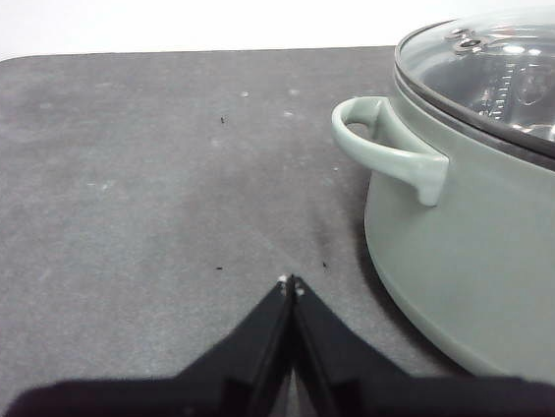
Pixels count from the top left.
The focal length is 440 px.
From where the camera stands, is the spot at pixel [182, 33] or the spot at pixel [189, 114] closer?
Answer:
That's the spot at pixel [189, 114].
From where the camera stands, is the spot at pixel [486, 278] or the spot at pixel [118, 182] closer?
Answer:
That's the spot at pixel [486, 278].
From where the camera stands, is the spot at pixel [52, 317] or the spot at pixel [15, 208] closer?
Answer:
That's the spot at pixel [52, 317].
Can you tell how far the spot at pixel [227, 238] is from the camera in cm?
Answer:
It's 34.0cm away.
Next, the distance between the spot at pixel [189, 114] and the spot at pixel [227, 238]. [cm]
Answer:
Looks like 23.5cm.
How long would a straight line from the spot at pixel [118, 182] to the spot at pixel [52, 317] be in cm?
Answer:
Close to 15.4cm.
